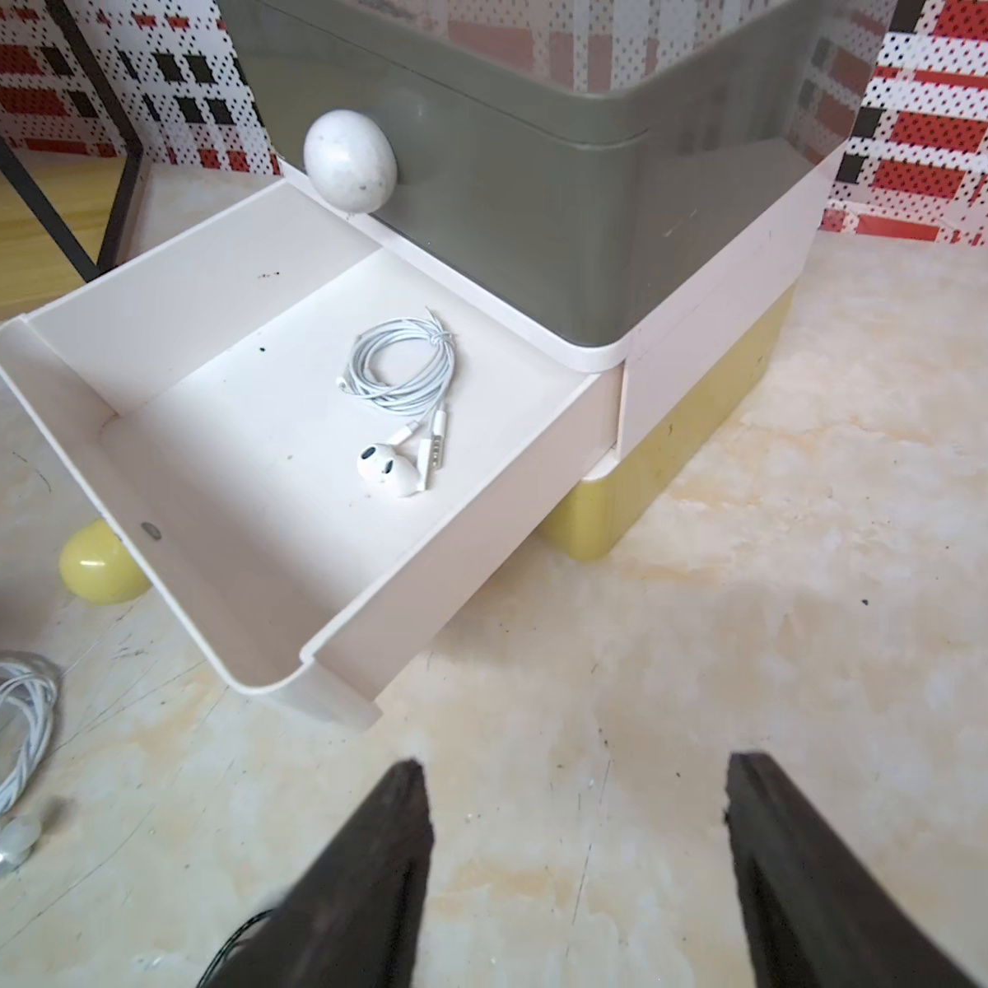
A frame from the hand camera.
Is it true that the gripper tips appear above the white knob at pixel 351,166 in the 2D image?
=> no
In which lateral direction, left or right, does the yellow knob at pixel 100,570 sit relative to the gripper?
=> left
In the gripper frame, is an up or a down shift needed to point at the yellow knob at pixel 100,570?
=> down
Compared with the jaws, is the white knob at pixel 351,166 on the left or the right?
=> left
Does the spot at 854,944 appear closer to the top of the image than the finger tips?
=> no
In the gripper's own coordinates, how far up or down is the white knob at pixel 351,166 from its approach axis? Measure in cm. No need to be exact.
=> 9 up
